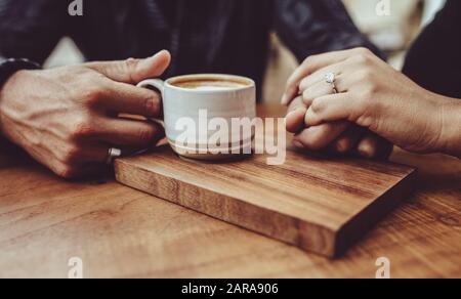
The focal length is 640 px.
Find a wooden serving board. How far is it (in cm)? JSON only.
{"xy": [279, 194], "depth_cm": 55.1}
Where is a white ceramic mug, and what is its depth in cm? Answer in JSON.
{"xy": [205, 112], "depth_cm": 59.8}
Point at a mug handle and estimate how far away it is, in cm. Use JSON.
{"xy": [154, 84], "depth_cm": 64.4}
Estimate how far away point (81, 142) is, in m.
0.619
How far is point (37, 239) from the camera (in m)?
0.531
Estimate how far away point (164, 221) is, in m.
0.556
